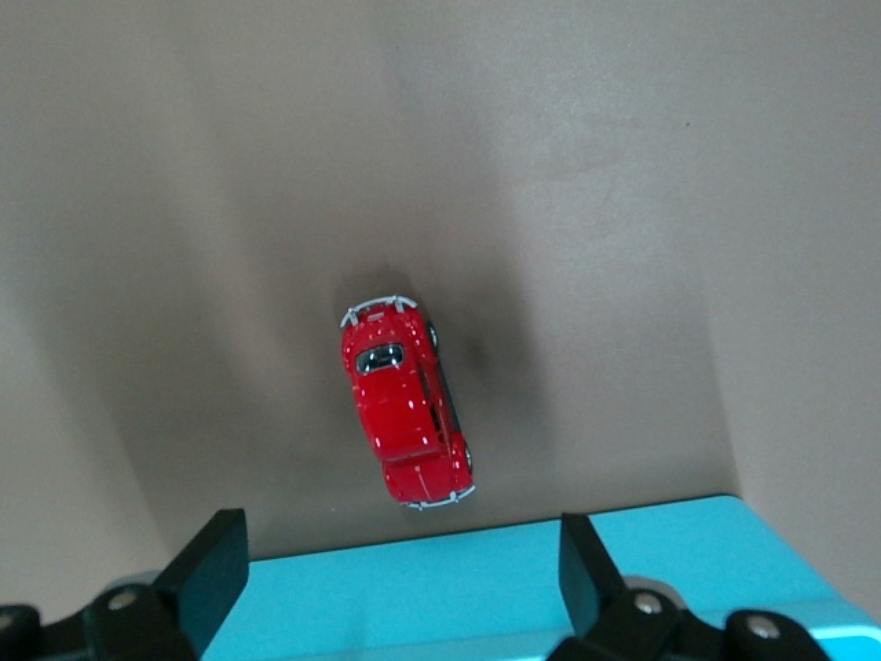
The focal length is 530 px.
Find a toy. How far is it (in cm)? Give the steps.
Position in the image: (390, 344)
Opposite edges: (376, 300), (434, 505)
Apparent span = sqrt((434 - 376)^2 + (505 - 300)^2) = 213 px
True span ≈ 11.1 cm
Depth = focal length * true span / apparent span = 530 * 11.1 / 213 = 27.6 cm
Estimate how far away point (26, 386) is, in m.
0.306
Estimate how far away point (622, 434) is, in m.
0.282
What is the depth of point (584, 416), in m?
0.281
